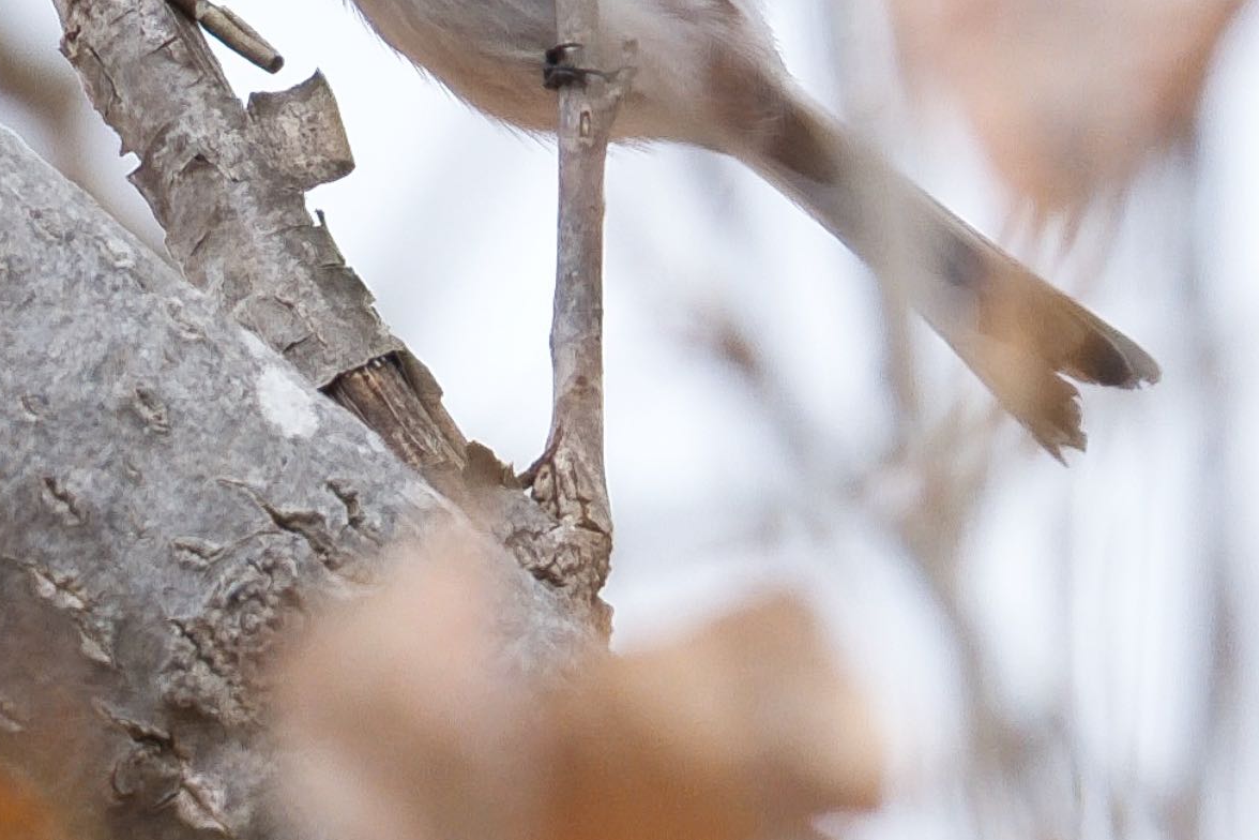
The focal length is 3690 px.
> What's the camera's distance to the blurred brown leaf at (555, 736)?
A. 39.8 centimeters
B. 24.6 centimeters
A
